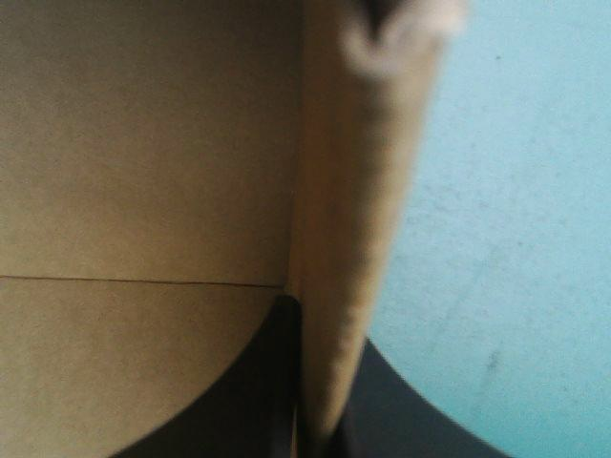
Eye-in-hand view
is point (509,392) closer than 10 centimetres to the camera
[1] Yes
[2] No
2
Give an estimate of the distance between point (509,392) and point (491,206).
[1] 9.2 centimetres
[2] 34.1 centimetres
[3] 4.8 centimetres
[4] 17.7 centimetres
1
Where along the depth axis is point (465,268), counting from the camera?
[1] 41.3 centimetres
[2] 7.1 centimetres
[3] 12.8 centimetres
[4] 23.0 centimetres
4
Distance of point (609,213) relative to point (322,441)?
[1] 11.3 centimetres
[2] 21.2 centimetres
2
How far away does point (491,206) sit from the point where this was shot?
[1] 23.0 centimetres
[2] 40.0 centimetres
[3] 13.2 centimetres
1
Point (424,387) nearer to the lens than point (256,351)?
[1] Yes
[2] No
2
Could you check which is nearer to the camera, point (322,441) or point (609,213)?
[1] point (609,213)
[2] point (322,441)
2
